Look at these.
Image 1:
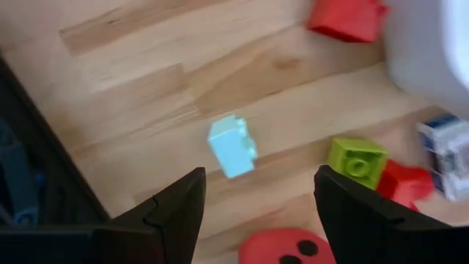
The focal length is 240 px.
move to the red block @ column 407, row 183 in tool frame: Right by 11.1 cm / down by 3.4 cm / forward by 4.8 cm.
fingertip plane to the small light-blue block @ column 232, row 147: 4.7 cm.
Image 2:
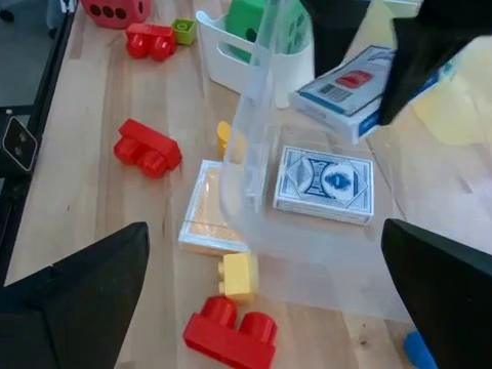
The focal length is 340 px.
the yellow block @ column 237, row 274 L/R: Left.
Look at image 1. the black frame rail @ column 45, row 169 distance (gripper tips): 16.2 cm.
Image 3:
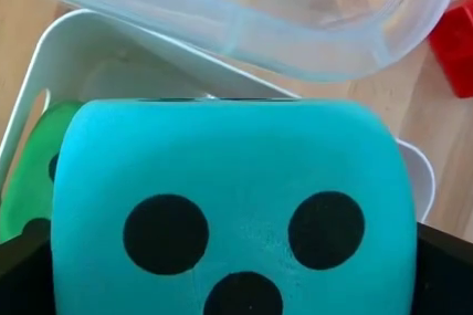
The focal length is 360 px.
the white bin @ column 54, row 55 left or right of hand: Left.
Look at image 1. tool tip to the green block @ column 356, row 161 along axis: 5.6 cm.
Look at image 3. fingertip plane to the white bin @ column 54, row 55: 6.9 cm.
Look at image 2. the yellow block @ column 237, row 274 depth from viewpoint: 25.8 cm.
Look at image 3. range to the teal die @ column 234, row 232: 7.2 cm.
